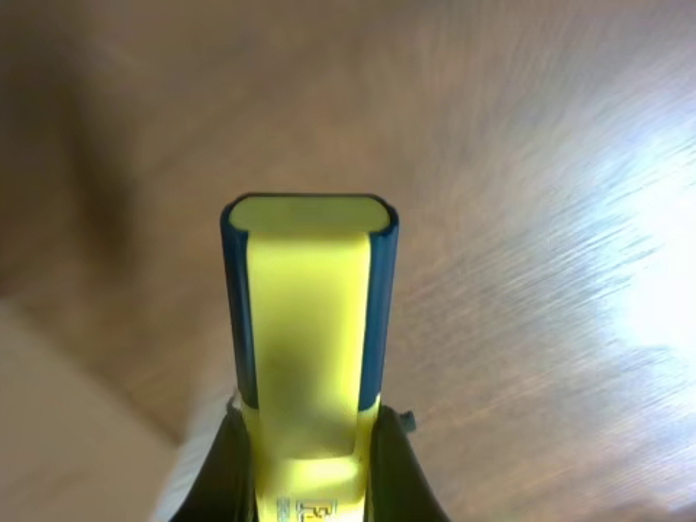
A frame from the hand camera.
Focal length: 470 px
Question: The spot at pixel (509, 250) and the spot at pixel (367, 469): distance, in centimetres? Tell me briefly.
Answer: Close to 14.8 cm.

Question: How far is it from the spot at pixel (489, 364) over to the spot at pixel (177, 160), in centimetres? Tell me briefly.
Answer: I get 17.3 cm.

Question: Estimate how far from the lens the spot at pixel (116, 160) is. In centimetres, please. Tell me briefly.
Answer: Maybe 19.6 cm.

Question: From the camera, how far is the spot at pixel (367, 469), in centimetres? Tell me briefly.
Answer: Estimated at 8.5 cm.

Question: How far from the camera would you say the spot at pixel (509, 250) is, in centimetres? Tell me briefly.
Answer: The camera is 21.1 cm from the spot at pixel (509, 250).

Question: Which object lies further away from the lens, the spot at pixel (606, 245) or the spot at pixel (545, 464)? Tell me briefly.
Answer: The spot at pixel (545, 464), by depth.

